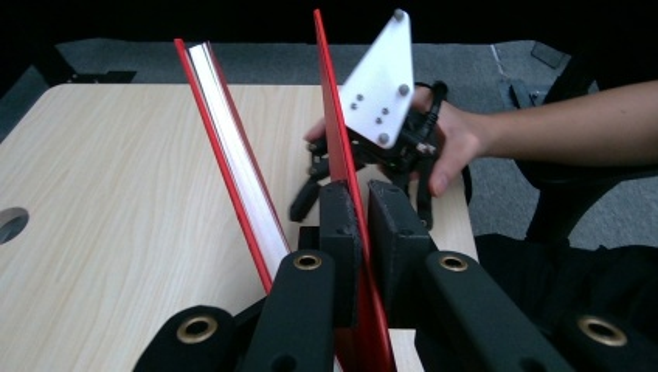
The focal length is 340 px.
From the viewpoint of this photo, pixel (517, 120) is 341 mm away.
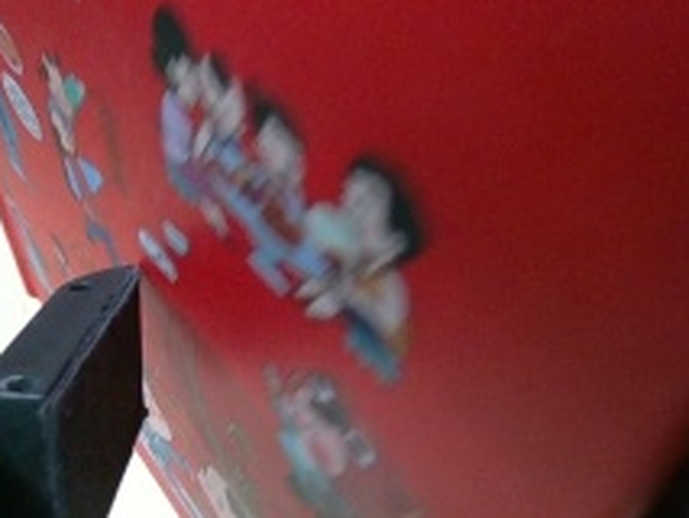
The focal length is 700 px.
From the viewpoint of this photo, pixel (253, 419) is 100 mm away.
